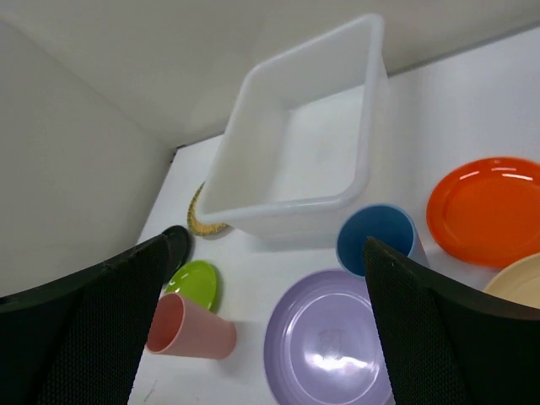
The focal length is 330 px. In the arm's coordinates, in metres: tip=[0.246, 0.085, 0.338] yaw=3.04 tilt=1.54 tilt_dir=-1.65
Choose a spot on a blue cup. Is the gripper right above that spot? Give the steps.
Blue cup: pixel (385, 223)
Where the gripper would land: (445, 367)
Error right in the picture ≈ -0.004 m
Error up in the picture ≈ 0.138 m
Picture right, in the arm's axes = (cos(yaw), sin(yaw)) = (cos(3.04), sin(3.04)) = (-0.995, 0.101)
Picture up, in the arm's axes = (-sin(yaw), cos(yaw)) = (-0.101, -0.995)
Move = error right × picture right + error up × picture up = -0.004 × (-0.995, 0.101) + 0.138 × (-0.101, -0.995) = (-0.010, -0.138) m
Target = tip + move = (0.246, 0.085) + (-0.010, -0.138) = (0.236, -0.053) m
Length of the move = √((-0.010)² + (-0.138)²) = 0.138 m
Lined up (within 0.02 m)? 0.138 ≥ 0.02, so no
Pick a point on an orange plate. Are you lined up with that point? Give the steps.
Orange plate: pixel (483, 215)
Where the gripper would land: (445, 367)
Error right in the picture ≈ 0.094 m
Error up in the picture ≈ 0.161 m
Picture right, in the arm's axes = (cos(yaw), sin(yaw)) = (cos(3.04), sin(3.04)) = (-0.995, 0.101)
Picture up, in the arm's axes = (-sin(yaw), cos(yaw)) = (-0.101, -0.995)
Move = error right × picture right + error up × picture up = 0.094 × (-0.995, 0.101) + 0.161 × (-0.101, -0.995) = (-0.110, -0.151) m
Target = tip + move = (0.246, 0.085) + (-0.110, -0.151) = (0.136, -0.066) m
Length of the move = √((-0.110)² + (-0.151)²) = 0.187 m
Lined up (within 0.02 m)? 0.187 ≥ 0.02, so no
